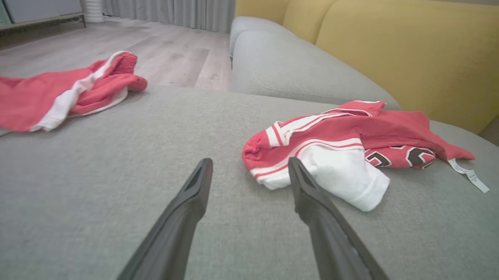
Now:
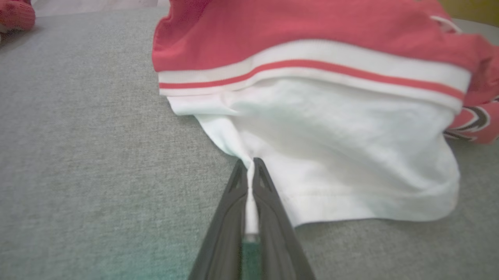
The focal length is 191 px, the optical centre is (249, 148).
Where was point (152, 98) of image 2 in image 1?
[219, 143]
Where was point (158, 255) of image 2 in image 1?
[223, 213]
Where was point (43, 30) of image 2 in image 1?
[149, 94]
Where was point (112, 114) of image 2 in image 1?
[199, 147]
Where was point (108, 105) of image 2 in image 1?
[197, 142]
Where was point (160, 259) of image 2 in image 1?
[224, 215]
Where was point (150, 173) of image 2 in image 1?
[220, 177]
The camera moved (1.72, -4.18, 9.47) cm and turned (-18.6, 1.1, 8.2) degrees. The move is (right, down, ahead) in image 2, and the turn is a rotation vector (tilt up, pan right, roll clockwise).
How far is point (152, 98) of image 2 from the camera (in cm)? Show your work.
Match in image 1: (219, 143)
Lens distortion: small
Corrected for the turn = (219, 143) rotated by (18.6, -1.1, -8.2) degrees = (208, 83)
Shift in x = 208 − 152 = 56 px
Pixels from centre = 208 − 249 = -41 px
Depth = (focal length × move right − pixels from centre × move ahead) ÷ shift = (191 × 1.72 − (-41) × 9.47) ÷ 56 = (328.52 − (-388.27)) ÷ 56 = 716.79 ÷ 56 = 12.8 cm
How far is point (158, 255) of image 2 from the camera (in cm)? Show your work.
Match in image 1: (223, 213)
Lens distortion: small
Corrected for the turn = (223, 213) rotated by (18.6, -1.1, -8.2) degrees = (226, 152)
Shift in y = 152 − 255 = -103 px
Pixels from centre = 152 − 148 = 4 px
Depth = (focal length × move down − pixels from centre × move ahead) ÷ shift = (191 × (-4.18) − 4 × 9.47) ÷ (-103) = (-798.38 − 37.88) ÷ (-103) = -836.26 ÷ (-103) = 8.1 cm
